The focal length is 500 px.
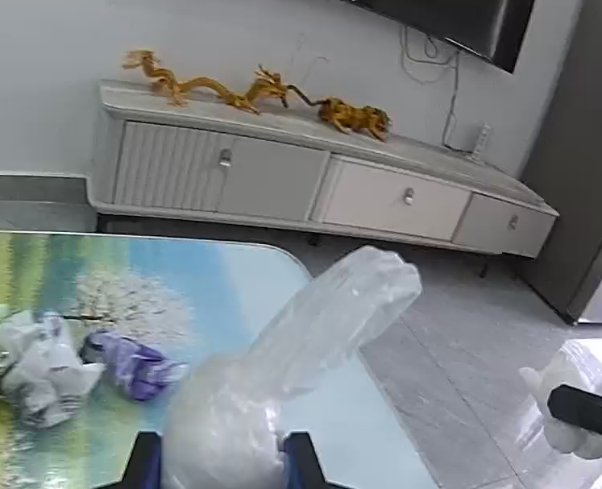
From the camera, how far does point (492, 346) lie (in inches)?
59.83

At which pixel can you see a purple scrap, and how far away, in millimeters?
[135, 366], 274 millimeters

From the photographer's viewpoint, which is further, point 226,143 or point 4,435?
point 226,143

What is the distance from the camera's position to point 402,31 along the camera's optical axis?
5.289 feet

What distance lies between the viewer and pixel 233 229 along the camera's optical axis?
1610 mm

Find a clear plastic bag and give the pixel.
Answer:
[232,459]

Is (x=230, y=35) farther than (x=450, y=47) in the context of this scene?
No

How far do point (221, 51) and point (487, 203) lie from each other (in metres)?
1.074

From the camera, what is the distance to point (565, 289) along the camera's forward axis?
194.2 cm

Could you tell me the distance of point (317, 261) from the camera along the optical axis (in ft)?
5.308

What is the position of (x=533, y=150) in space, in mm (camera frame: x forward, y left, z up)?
(2138, -1109, 471)

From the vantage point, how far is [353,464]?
29.8cm

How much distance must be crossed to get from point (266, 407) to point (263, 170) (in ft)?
4.148

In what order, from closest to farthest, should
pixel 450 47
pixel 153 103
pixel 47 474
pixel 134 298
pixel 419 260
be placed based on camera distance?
pixel 47 474 → pixel 134 298 → pixel 153 103 → pixel 450 47 → pixel 419 260

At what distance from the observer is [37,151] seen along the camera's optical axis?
1.346 m

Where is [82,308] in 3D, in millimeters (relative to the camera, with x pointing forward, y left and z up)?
(348, 166, -46)

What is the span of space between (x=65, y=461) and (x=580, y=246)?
84.05 inches

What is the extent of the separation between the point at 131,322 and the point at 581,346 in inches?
77.91

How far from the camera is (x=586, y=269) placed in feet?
6.097

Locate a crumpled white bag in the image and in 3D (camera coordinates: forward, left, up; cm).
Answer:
(47,375), at (23.5, 13.6, -6.8)
